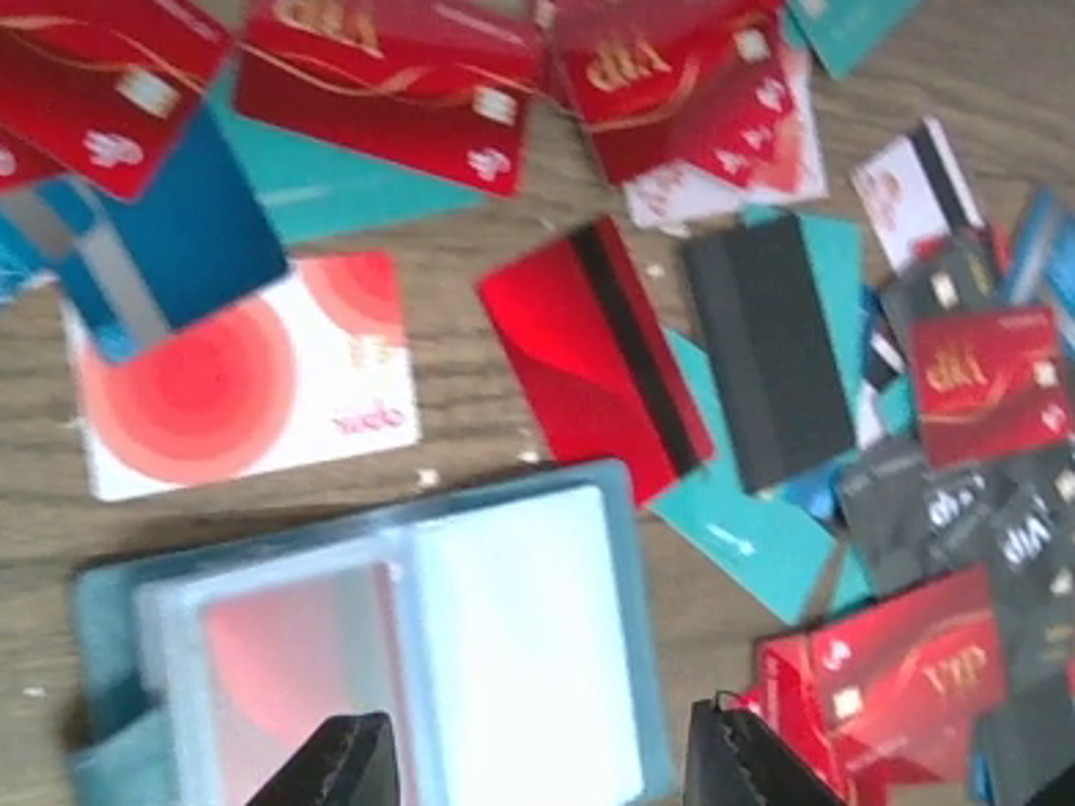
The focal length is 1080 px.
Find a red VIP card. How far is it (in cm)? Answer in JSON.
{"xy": [377, 64], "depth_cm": 29.7}
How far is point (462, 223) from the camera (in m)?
0.309
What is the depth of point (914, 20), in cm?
40.8
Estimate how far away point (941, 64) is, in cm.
41.4
